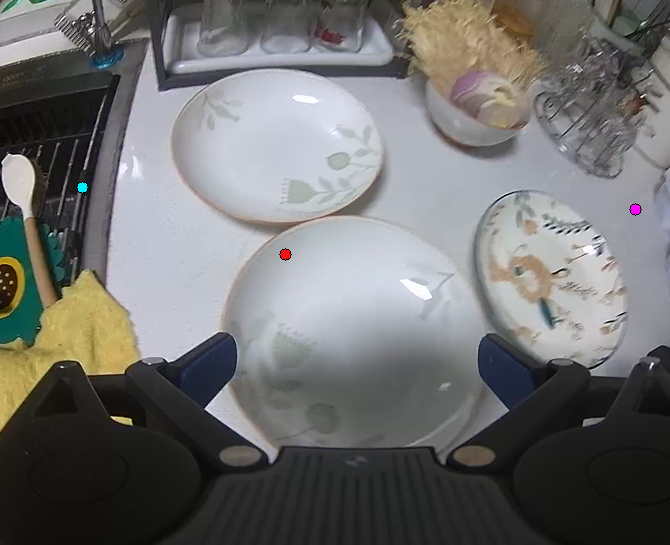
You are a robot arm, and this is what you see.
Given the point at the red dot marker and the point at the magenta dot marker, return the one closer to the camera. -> the point at the red dot marker
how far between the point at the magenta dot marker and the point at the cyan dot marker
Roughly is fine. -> 0.69 m
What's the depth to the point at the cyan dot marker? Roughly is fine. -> 0.32 m
